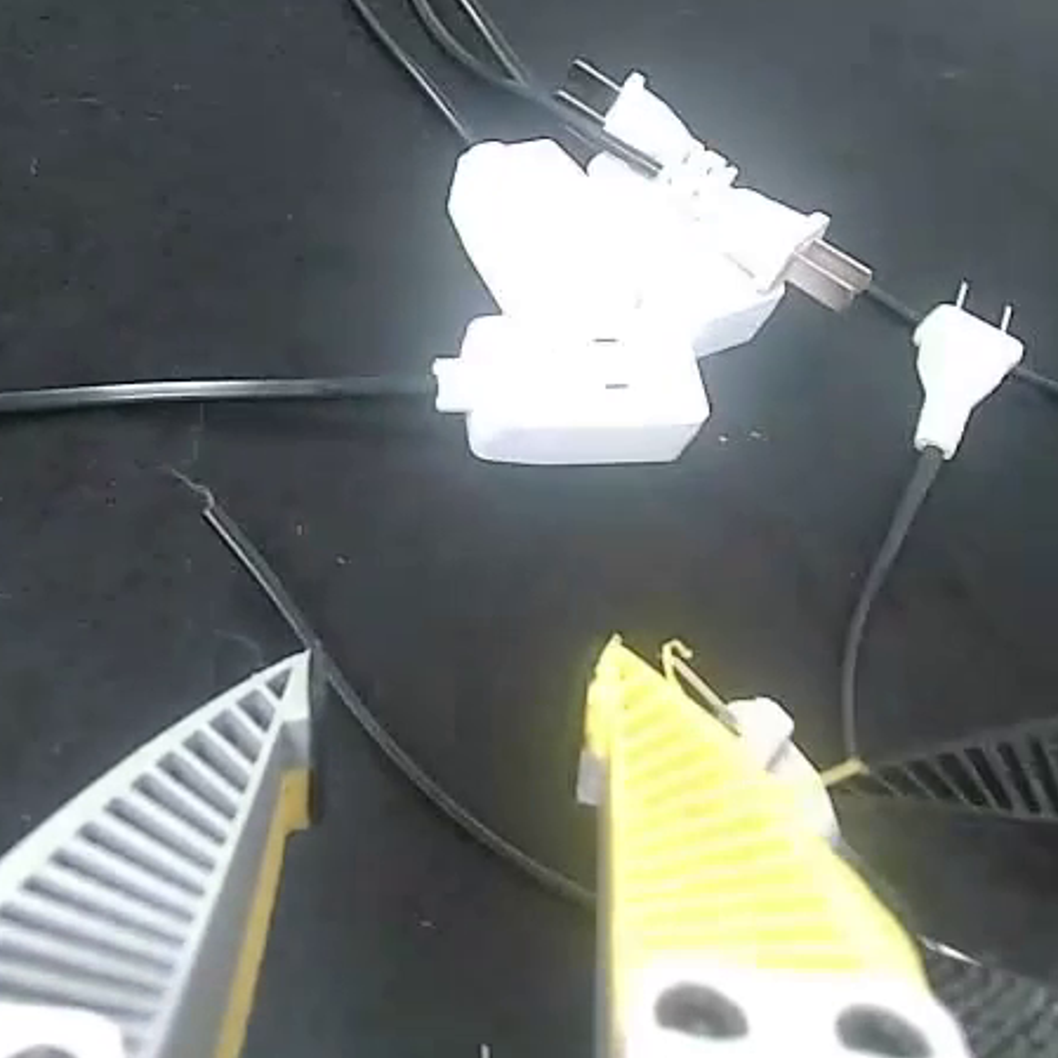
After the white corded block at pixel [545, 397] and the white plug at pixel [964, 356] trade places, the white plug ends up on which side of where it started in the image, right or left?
left

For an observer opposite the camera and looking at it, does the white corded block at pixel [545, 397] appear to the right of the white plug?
yes

